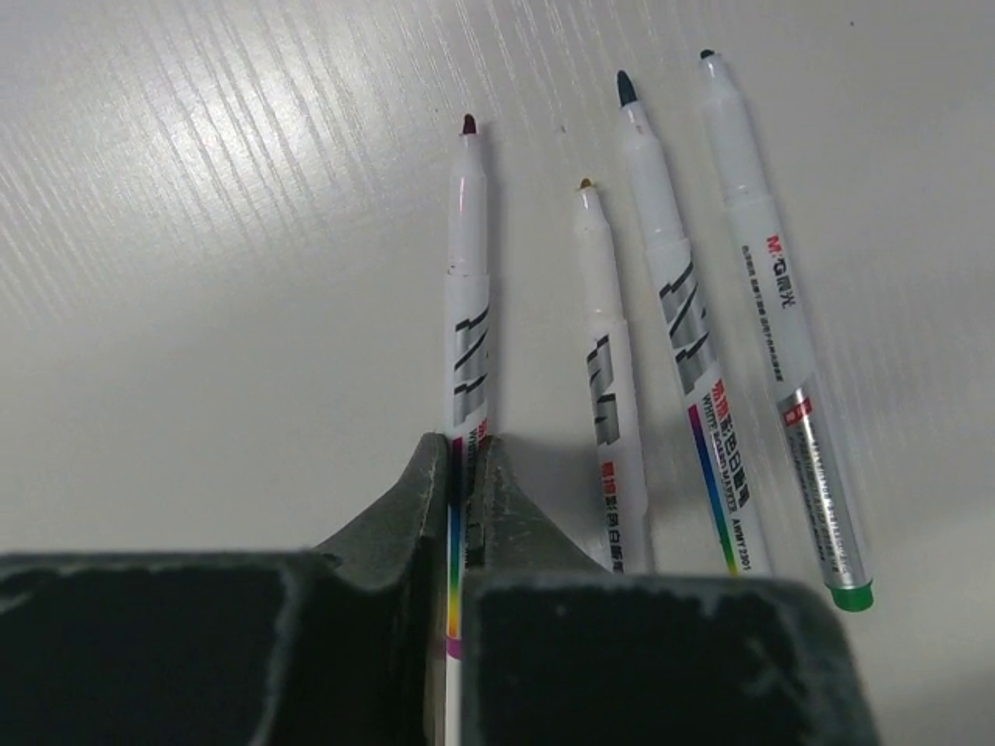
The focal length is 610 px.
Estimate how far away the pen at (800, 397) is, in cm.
13.7
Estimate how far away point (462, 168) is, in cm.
13.0
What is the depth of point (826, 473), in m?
0.14
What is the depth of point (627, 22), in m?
0.12
